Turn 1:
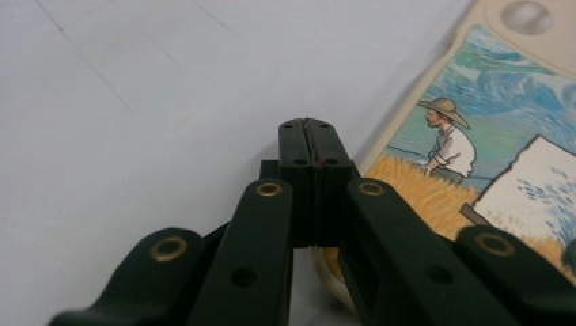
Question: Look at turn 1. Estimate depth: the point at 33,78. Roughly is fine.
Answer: 0.14 m

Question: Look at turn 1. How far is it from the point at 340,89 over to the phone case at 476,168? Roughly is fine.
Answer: 0.06 m

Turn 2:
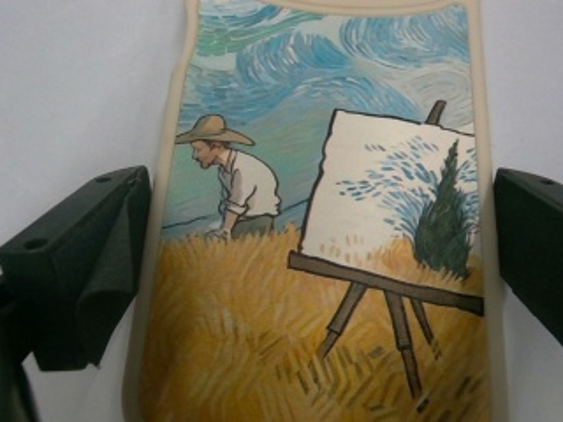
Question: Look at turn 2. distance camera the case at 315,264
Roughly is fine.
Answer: 0.08 m

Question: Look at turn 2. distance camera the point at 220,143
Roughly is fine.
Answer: 0.09 m

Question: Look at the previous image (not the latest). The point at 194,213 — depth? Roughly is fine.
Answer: 0.11 m

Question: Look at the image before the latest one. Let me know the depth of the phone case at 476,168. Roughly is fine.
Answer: 0.11 m

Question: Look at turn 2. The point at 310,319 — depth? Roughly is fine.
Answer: 0.08 m

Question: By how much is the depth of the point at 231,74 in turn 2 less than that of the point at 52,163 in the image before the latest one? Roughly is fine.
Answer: 0.03 m

